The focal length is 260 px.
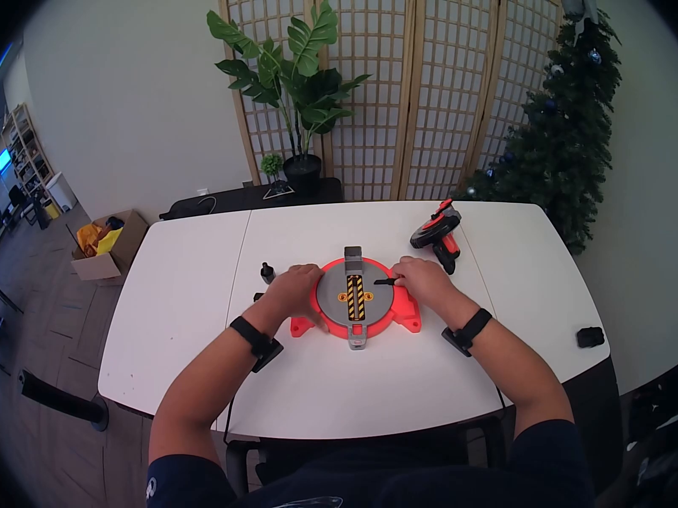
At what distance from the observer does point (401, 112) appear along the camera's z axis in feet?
3.490

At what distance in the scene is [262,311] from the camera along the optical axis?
37.0 cm

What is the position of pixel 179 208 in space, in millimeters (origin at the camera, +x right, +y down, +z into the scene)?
(-845, -242, 1172)

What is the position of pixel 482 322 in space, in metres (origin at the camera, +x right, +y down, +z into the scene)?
(0.220, 0.105, 0.347)

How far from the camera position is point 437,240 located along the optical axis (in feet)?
1.753

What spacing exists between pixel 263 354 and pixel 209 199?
1.141 metres

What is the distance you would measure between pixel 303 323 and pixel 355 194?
106.2cm

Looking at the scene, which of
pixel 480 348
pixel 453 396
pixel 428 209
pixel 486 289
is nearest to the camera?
pixel 480 348

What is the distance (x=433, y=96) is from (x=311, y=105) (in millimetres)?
596

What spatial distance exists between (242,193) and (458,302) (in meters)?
1.213

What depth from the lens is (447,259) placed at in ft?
1.729

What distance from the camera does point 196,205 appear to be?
3.975 ft

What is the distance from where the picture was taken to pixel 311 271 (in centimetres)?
48.9

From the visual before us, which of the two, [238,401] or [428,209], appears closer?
[238,401]

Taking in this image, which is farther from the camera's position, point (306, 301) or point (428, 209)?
point (428, 209)

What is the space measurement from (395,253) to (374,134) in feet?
2.592

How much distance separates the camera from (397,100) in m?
1.019

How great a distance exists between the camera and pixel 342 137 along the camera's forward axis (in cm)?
117.4

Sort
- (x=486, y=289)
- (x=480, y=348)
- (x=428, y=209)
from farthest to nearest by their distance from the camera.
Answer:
1. (x=428, y=209)
2. (x=486, y=289)
3. (x=480, y=348)

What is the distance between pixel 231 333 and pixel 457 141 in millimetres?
1332

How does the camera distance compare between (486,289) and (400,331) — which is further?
(486,289)

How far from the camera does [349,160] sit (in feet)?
4.146

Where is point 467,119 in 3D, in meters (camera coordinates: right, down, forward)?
(0.645, -0.687, 1.071)
